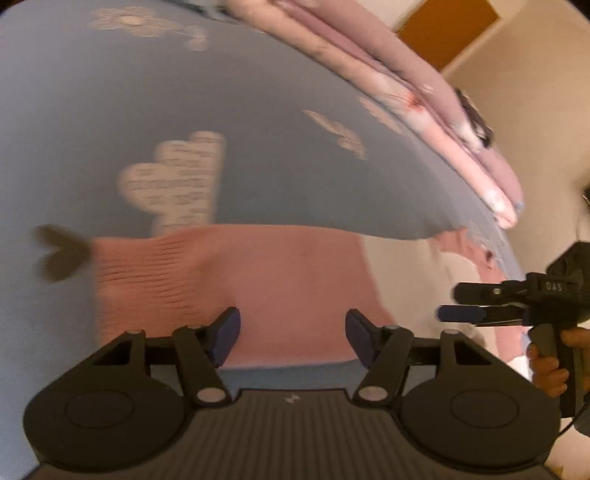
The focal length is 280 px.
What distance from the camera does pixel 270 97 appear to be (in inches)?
13.13

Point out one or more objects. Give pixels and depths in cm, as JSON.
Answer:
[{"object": "blue patterned bed sheet", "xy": [111, 92], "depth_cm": 18.8}, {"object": "folded pink quilt", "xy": [406, 95], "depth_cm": 65.2}]

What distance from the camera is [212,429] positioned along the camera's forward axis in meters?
0.048

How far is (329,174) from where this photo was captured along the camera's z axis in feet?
1.022

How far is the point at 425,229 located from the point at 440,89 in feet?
1.840

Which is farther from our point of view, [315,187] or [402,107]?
[402,107]

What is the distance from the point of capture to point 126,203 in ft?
0.513

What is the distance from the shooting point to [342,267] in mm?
235

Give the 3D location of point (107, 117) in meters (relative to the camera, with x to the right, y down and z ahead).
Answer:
(-0.156, -0.110, 0.174)

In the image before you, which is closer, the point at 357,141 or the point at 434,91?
the point at 357,141

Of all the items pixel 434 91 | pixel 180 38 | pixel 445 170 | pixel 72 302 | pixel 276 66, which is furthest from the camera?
pixel 445 170

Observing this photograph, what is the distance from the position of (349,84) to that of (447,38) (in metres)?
2.572

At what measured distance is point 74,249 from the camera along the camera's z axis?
12.2cm

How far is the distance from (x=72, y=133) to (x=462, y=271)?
1.742 feet

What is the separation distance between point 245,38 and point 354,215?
1.423 feet

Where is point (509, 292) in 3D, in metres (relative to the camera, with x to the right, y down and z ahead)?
(0.181, 0.037, 0.174)

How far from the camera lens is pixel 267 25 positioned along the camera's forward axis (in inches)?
19.52

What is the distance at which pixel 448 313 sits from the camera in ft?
0.846
